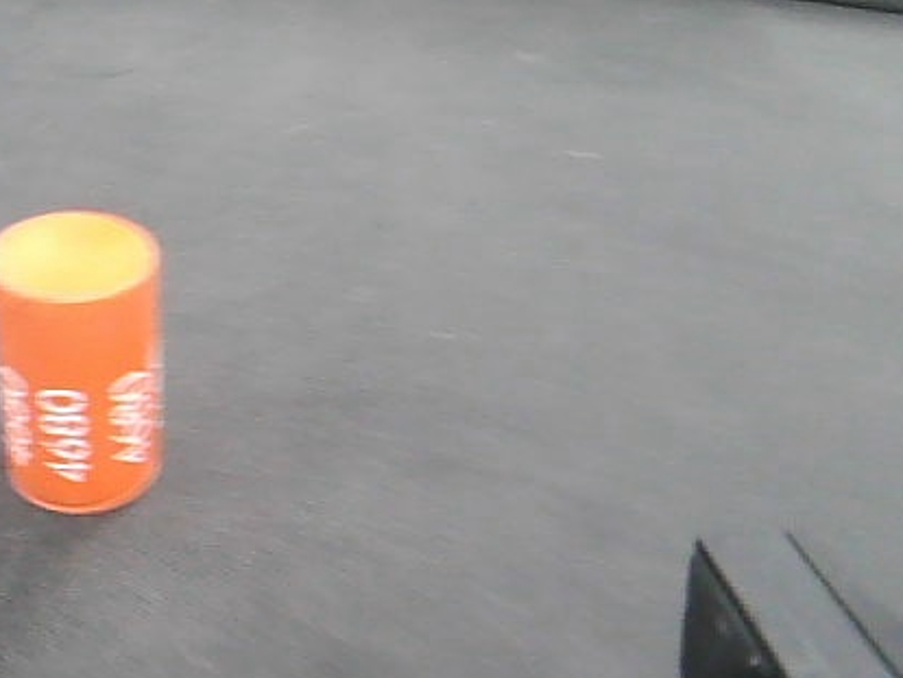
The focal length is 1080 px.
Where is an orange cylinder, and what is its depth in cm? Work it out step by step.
Position in the image: (70, 275)
Endpoints: (69, 212), (75, 513)
Apparent size = sqrt((75 - 69)^2 + (513 - 212)^2) = 301 px
Actual size: about 8.5 cm
Distance from the camera = focal length * actual size / apparent size = 1080 * 8.5 / 301 = 30.5 cm
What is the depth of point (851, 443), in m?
0.377
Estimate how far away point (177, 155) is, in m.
0.490
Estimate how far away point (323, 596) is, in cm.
29.9
